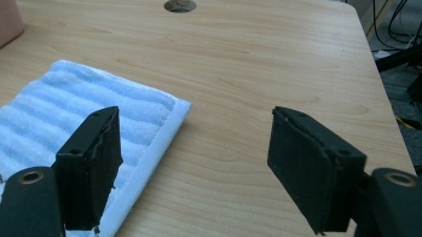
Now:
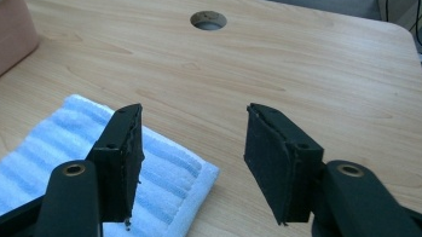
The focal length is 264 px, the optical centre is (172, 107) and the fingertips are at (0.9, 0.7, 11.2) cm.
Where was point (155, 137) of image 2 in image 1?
[134, 85]
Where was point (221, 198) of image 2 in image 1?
[195, 133]
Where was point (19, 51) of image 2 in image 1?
[7, 33]
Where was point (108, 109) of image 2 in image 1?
[91, 68]
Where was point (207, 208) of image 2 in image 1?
[182, 140]
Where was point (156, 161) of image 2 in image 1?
[136, 103]
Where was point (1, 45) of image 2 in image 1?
out of view
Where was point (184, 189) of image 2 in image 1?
[160, 119]
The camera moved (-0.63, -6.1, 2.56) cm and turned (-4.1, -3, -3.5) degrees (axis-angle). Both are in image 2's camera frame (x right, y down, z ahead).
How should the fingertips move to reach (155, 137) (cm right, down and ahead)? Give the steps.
Match in image 1: (134, 85)
Lens distortion: small
Without the rotation = (134, 85) rotated by (4.1, 3, 3.5) degrees = (150, 64)
Shift in y = 64 − 137 = -73 px
Pixels from centre = 64 − 107 = -43 px
Depth = (focal length × move down − pixels from centre × move ahead) ÷ shift = (264 × (-6.1) − (-43) × 2.56) ÷ (-73) = (-1610.4 − (-110.08)) ÷ (-73) = -1500.32 ÷ (-73) = 20.6 cm
Right of the camera = (x − centre x) × depth ÷ focal length = (155 − 172) × 20.6 ÷ 264 = -1.3 cm
Down from the camera = (y − centre y) × depth ÷ focal length = (137 − 107) × 20.6 ÷ 264 = 2.3 cm
Offset = (right, down, depth) − fingertips = (-1.3, 2.3, 20.6) − (0.9, 0.7, 11.2) = (-2.2, 1.6, 9.4) cm
Between the fingers? no
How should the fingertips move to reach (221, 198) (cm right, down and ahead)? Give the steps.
Match in image 1: (195, 133)
Lens distortion: small
Without the rotation = (195, 133) rotated by (4.1, 3, 3.5) degrees = (208, 116)
Shift in y = 116 − 198 = -82 px
Pixels from centre = 116 − 107 = 9 px
Depth = (focal length × move down − pixels from centre × move ahead) ÷ shift = (264 × (-6.1) − 9 × 2.56) ÷ (-82) = (-1610.4 − 23.04) ÷ (-82) = -1633.44 ÷ (-82) = 19.9 cm
Right of the camera = (x − centre x) × depth ÷ focal length = (221 − 172) × 19.9 ÷ 264 = 3.7 cm
Down from the camera = (y − centre y) × depth ÷ focal length = (198 − 107) × 19.9 ÷ 264 = 6.9 cm
Offset = (right, down, depth) − fingertips = (3.7, 6.9, 19.9) − (0.9, 0.7, 11.2) = (2.8, 6.2, 8.7) cm
Between the fingers? no
